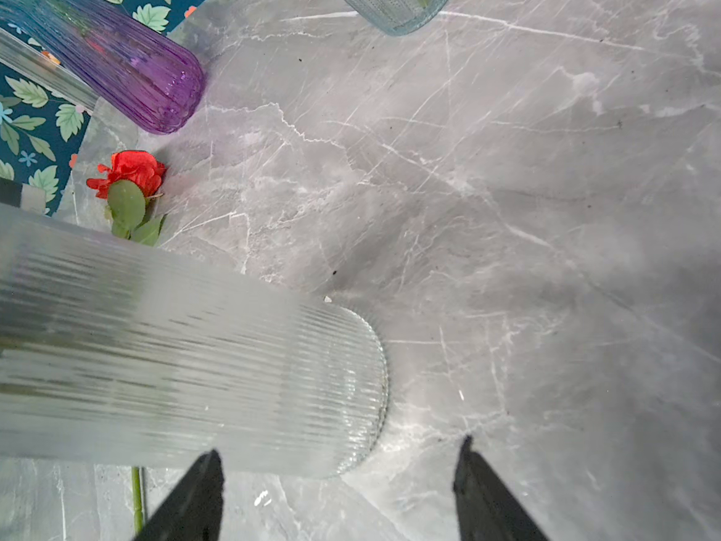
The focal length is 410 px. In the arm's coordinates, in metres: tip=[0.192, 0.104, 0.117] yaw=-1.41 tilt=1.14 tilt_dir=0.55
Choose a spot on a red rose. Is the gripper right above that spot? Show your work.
Red rose: at (132, 165)
Spot straight below the gripper: (505, 482)
Offset right in the image: about -0.324 m
Offset up in the image: about 0.289 m
Image right, in the arm's axes = (cos(yaw), sin(yaw)) = (cos(-1.41), sin(-1.41)) = (0.160, -0.987)
Image up, in the arm's axes = (-sin(yaw), cos(yaw)) = (0.987, 0.160)
Move = offset right * image right + offset up * image up = -0.324 * (0.160, -0.987) + 0.289 * (0.987, 0.160) = (0.233, 0.366) m
Target = tip + move = (0.192, 0.104) + (0.233, 0.366) = (0.425, 0.470) m
Distance to move = sqrt(0.233^2 + 0.366^2) = 0.434 m
Lined up (within 0.02 m)? 0.434 >= 0.02, so no
